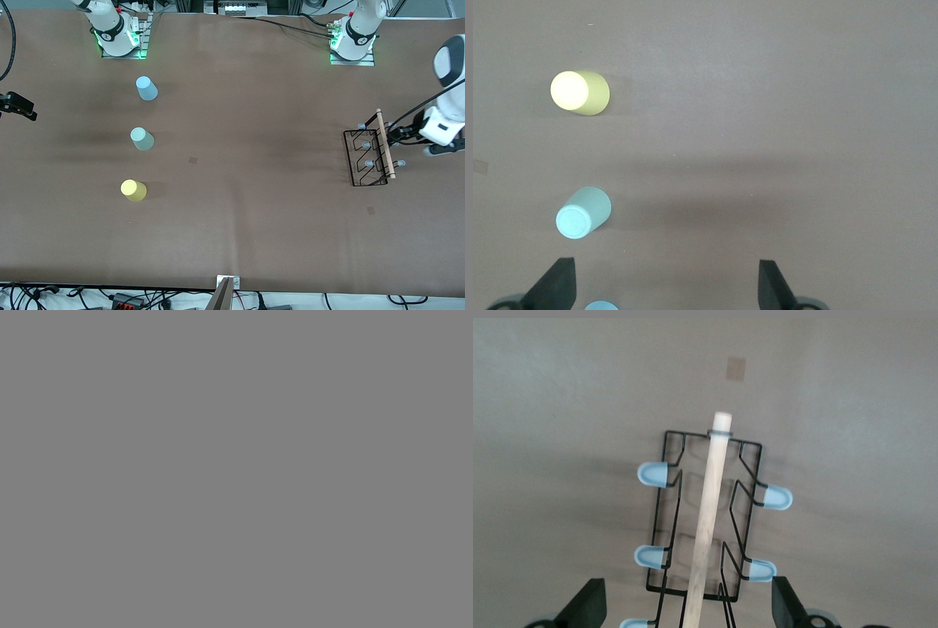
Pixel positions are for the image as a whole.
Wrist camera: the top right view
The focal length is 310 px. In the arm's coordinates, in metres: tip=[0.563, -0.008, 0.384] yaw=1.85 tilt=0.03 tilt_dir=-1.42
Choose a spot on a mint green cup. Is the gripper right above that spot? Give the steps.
Mint green cup: at (584, 212)
Spot straight below the gripper: (690, 163)
Error right in the picture ≈ -0.163 m
Error up in the picture ≈ -0.065 m
Picture right, in the arm's axes = (cos(yaw), sin(yaw)) = (cos(1.85), sin(1.85)) = (-0.276, 0.961)
Picture up, in the arm's axes = (-sin(yaw), cos(yaw)) = (-0.961, -0.276)
Move = error right × picture right + error up × picture up = -0.163 × (-0.276, 0.961) + (-0.065) × (-0.961, -0.276) = (0.107, -0.139) m
Target = tip + move = (0.563, -0.008) + (0.107, -0.139) = (0.670, -0.147) m
Distance to move = √(0.107² + (-0.139)²) = 0.175 m
Lined up (within 0.02 m)? 0.175 ≥ 0.02, so no
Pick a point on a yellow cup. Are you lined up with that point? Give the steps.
Yellow cup: at (581, 92)
Spot straight below the gripper: (690, 163)
Error right in the picture ≈ -0.154 m
Error up in the picture ≈ 0.118 m
Picture right, in the arm's axes = (cos(yaw), sin(yaw)) = (cos(1.85), sin(1.85)) = (-0.276, 0.961)
Picture up, in the arm's axes = (-sin(yaw), cos(yaw)) = (-0.961, -0.276)
Move = error right × picture right + error up × picture up = -0.154 × (-0.276, 0.961) + 0.118 × (-0.961, -0.276) = (-0.071, -0.181) m
Target = tip + move = (0.563, -0.008) + (-0.071, -0.181) = (0.492, -0.189) m
Distance to move = √((-0.071)² + (-0.181)²) = 0.194 m
Lined up (within 0.02 m)? 0.194 ≥ 0.02, so no
